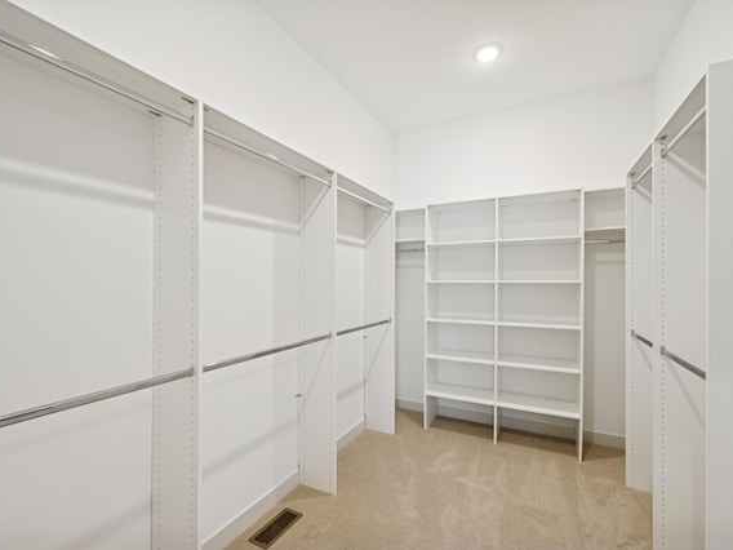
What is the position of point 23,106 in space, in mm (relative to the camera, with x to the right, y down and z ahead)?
(-1082, -534, 1079)

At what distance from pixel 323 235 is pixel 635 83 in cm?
273

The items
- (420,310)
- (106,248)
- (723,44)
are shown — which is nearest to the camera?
(106,248)

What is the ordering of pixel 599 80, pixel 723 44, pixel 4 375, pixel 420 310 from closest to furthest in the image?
pixel 4 375 → pixel 723 44 → pixel 599 80 → pixel 420 310

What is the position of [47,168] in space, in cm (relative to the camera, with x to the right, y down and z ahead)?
(-106, -36, 113)

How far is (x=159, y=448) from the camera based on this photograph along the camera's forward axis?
4.53ft

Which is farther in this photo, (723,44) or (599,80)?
(599,80)

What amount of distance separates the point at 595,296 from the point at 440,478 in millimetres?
1928

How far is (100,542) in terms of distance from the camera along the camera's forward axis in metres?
1.25

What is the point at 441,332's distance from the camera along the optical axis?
10.6 feet

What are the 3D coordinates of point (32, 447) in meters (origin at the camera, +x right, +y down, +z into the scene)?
(-1.06, 0.55, 1.09)

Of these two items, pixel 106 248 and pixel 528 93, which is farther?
pixel 528 93

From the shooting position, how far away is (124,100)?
1.29 meters

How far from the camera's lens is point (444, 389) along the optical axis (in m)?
3.04

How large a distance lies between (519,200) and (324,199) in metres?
1.73

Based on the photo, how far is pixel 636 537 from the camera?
170 cm

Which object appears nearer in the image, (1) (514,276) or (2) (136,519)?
(2) (136,519)

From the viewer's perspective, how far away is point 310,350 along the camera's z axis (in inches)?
86.4

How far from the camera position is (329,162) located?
2473mm

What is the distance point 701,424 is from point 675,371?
23cm

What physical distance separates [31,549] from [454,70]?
10.6 ft

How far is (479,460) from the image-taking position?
2.47m

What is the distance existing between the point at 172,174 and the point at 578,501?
287cm
